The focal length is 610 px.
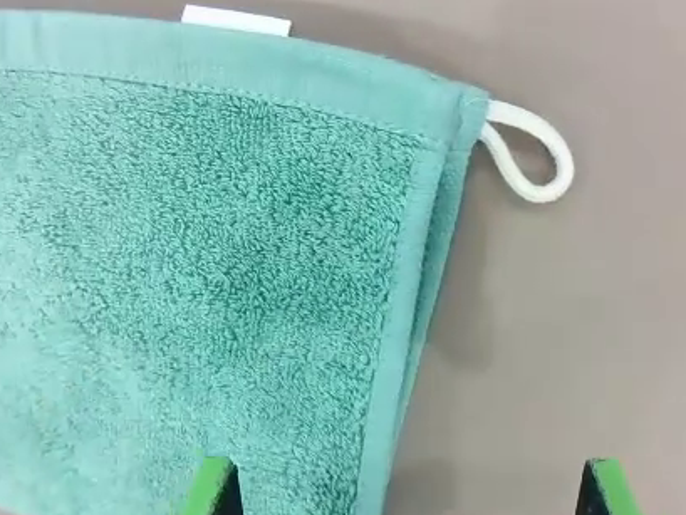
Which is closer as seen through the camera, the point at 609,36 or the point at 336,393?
the point at 609,36

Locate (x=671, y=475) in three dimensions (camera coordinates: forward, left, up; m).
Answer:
(0.175, -0.110, -0.074)

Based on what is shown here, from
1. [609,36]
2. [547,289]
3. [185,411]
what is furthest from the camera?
[185,411]

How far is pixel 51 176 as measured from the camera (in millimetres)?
169

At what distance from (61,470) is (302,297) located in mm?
119

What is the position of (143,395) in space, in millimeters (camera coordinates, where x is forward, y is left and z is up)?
(185, 65, -43)

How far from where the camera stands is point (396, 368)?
16.9 centimetres

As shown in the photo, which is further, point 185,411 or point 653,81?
point 185,411

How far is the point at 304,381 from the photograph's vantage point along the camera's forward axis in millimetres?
177

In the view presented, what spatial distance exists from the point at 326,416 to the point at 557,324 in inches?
2.89

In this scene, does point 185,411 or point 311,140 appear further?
point 185,411

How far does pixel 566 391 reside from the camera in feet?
0.556

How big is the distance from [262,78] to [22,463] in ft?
0.547

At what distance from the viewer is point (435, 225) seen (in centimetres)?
15.7

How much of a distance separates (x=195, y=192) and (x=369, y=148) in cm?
5.1

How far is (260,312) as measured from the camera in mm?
173

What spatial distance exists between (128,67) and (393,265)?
9.1 cm

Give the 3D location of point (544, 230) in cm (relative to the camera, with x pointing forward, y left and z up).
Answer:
(15.7, -5.4, 0.8)

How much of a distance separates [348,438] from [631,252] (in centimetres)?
9.9

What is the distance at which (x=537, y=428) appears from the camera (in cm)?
17.4

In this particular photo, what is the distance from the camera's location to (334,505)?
18.1 cm

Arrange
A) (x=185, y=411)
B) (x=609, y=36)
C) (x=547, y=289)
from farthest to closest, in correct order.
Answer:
(x=185, y=411) → (x=547, y=289) → (x=609, y=36)

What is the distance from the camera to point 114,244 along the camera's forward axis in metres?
0.171
